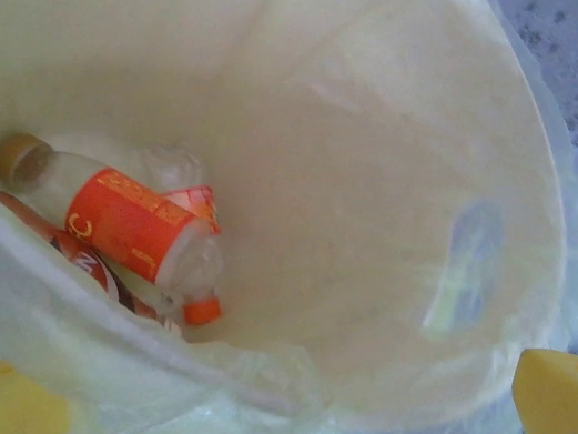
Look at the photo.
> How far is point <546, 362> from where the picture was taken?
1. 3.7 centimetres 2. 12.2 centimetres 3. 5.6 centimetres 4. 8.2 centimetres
4. 8.2 centimetres
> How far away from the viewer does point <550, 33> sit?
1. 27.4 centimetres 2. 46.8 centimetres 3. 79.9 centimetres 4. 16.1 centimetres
2. 46.8 centimetres
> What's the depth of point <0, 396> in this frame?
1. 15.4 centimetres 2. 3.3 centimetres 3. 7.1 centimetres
3. 7.1 centimetres
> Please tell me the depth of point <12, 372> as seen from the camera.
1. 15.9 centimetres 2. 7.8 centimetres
2. 7.8 centimetres
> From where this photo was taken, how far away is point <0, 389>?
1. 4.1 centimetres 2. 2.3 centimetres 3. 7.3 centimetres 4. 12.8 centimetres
3. 7.3 centimetres
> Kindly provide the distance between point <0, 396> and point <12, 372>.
0.7 centimetres
